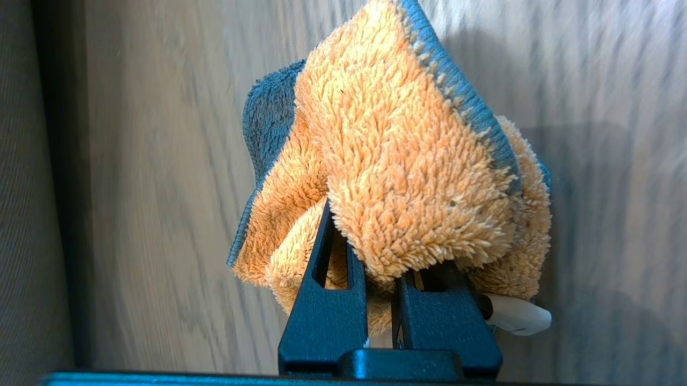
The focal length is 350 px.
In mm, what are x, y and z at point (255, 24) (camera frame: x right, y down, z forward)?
(-34, -65, 130)

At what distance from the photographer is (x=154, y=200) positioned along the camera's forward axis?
214 millimetres

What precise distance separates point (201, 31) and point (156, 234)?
0.447 ft

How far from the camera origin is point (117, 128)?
0.708 feet

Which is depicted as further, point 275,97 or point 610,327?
point 275,97

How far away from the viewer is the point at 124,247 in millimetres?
258

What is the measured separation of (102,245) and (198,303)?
0.411 ft

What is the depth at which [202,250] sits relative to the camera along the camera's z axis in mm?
198

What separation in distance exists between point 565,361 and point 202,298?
190 millimetres

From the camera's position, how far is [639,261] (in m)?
0.082

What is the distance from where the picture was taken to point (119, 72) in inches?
7.77

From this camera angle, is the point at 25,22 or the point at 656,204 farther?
the point at 25,22

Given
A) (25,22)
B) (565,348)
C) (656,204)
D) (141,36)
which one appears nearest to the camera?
(656,204)

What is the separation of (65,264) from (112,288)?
0.086 metres

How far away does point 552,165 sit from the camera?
0.090 metres

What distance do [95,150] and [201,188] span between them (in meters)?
0.120

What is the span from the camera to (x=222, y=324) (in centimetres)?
20.8

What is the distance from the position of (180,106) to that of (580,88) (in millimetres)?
166

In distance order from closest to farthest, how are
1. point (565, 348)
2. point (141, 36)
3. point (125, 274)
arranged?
point (565, 348), point (141, 36), point (125, 274)

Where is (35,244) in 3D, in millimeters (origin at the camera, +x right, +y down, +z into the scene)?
(-252, 39, 283)

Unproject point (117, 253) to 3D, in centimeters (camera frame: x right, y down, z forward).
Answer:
(-17.5, 4.4, 26.8)

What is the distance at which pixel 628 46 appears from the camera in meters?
0.073

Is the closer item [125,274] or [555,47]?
[555,47]
